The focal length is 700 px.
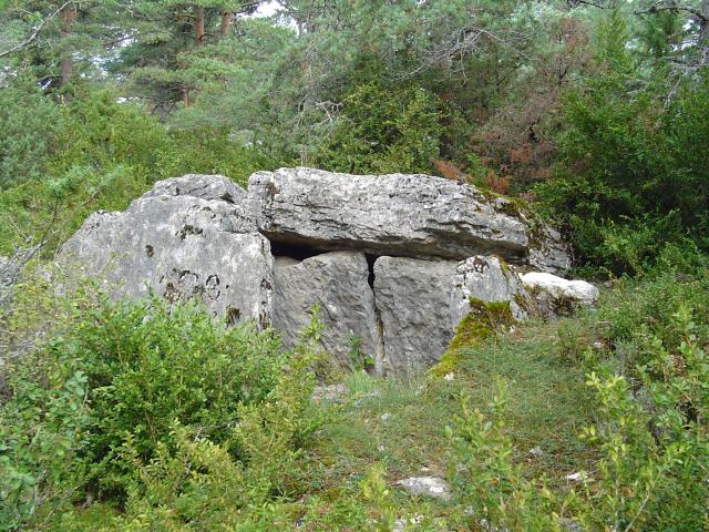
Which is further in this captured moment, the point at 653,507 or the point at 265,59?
the point at 265,59

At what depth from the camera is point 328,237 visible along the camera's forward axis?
8117 mm

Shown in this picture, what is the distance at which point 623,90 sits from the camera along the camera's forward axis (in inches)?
359

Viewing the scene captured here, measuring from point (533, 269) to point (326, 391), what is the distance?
140 inches

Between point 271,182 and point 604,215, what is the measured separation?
407cm

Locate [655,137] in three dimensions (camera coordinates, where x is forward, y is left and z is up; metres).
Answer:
(8.11, -3.49, 1.49)

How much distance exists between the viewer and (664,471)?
2543 millimetres

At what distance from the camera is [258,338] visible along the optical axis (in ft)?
15.3

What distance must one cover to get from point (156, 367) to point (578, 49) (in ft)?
30.0

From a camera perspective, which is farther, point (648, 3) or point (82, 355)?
point (648, 3)

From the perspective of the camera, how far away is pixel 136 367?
4117 mm

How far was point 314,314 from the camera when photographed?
4.38 meters

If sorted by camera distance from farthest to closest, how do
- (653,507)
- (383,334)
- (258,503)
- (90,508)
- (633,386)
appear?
(383,334) > (633,386) > (90,508) > (258,503) > (653,507)

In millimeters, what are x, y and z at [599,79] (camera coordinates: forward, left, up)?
(9023, -3172, 2413)

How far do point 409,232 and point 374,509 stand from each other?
466 centimetres

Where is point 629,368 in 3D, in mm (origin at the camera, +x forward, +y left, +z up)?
(4680, -1845, -687)

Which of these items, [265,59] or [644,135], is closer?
[644,135]

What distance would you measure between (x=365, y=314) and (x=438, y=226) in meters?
1.30

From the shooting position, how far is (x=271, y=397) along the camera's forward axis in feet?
13.3

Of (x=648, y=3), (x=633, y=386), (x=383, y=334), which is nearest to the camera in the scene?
(x=633, y=386)

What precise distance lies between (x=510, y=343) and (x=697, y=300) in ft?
4.98

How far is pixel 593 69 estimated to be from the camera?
424 inches

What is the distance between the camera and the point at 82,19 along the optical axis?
20.6 meters
